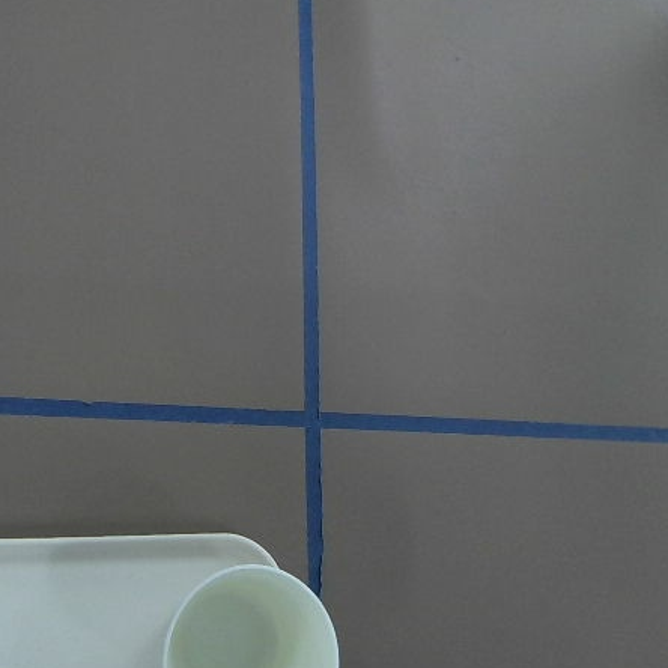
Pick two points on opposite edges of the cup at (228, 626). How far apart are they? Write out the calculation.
Physical span ≈ 8.7 cm
Endpoints: (170, 626), (333, 626)
Apparent span = 333 − 170 = 163 px
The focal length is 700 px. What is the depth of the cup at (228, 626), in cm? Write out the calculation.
Distance from the camera = focal length × physical span ÷ apparent span = 700 × 8.7 ÷ 163 = 37.4 cm
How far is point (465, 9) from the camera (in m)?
0.551
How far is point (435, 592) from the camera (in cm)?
40.6
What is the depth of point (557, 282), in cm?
48.9
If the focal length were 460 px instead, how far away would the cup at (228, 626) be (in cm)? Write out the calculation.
Distance from the camera = focal length × physical span ÷ apparent span = 460 × 8.7 ÷ 163 = 24.6 cm
